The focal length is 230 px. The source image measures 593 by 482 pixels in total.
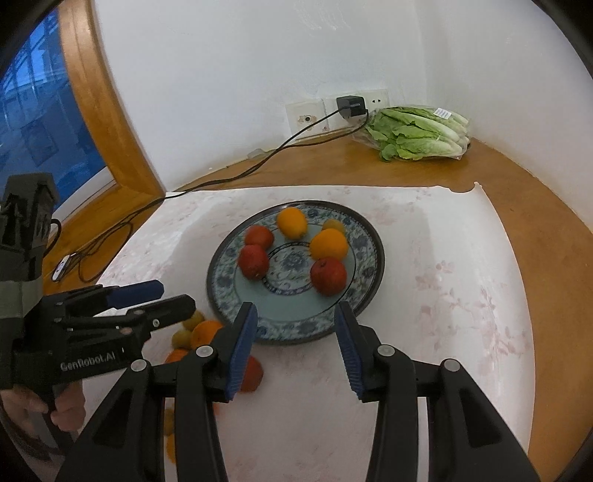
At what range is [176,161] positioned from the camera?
0.439 metres

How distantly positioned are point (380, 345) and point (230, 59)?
0.520 meters

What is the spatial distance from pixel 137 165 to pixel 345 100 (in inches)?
18.72

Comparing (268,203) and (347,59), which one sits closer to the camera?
(268,203)

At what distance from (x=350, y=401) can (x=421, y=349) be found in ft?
0.216

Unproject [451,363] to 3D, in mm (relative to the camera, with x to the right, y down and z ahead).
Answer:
(58, 43, 63)

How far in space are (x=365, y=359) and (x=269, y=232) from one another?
0.595 feet

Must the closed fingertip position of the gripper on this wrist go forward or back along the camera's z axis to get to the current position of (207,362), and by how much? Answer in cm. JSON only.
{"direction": "back", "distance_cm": 6.0}

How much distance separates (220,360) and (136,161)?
0.511 metres

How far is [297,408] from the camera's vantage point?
5.44 inches

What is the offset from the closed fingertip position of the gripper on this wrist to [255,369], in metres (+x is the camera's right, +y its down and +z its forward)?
(-0.031, 0.049, 0.016)

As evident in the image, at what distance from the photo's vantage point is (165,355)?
0.609ft

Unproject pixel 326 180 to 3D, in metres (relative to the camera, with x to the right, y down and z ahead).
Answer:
(0.047, -0.109, 0.349)

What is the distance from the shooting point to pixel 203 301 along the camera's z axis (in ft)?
0.738

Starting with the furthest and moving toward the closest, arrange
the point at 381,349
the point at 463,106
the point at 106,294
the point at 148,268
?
the point at 463,106 → the point at 148,268 → the point at 106,294 → the point at 381,349

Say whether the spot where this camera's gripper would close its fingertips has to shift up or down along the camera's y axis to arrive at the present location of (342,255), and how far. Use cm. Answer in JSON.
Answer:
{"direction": "up", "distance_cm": 3.1}

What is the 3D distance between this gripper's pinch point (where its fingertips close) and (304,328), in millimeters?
52

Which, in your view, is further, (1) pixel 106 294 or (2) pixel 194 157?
(2) pixel 194 157

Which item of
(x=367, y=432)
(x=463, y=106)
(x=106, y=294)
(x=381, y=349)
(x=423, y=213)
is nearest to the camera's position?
(x=381, y=349)

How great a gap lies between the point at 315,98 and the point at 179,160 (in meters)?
0.339

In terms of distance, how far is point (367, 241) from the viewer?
0.218m

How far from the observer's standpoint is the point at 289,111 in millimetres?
439

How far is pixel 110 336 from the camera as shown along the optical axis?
0.260 ft

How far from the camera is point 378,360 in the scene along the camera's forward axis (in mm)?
72

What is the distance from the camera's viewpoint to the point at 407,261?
7.99 inches

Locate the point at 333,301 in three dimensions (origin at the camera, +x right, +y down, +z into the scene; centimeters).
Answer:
(3.1, 4.5, 19.0)

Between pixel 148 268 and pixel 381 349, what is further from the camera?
pixel 148 268
